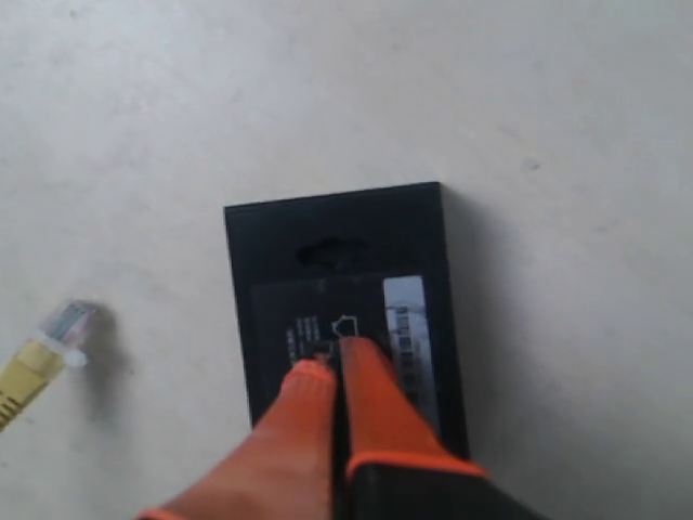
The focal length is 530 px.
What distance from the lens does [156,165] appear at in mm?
138

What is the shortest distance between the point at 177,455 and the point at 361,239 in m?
0.084

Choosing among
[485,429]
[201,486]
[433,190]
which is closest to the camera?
[201,486]

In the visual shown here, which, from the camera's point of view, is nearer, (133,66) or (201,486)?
(201,486)

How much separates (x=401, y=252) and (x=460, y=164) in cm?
2.9

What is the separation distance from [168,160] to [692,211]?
12.6 centimetres

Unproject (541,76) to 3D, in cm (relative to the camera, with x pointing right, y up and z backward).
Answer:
(4.5, 3.7, -12.2)

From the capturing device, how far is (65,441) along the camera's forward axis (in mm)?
153

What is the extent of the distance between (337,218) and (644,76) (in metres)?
0.075

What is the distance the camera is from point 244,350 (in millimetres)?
122

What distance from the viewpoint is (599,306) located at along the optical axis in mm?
127

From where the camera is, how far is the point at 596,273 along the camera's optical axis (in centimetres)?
12.6

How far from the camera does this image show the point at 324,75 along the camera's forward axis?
0.129 metres

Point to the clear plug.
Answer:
(68, 325)

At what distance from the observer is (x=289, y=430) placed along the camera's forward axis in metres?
0.079

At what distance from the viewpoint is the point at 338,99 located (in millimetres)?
130

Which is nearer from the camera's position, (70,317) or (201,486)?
(201,486)

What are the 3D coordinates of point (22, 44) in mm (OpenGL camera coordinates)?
(-84, 50, -139)
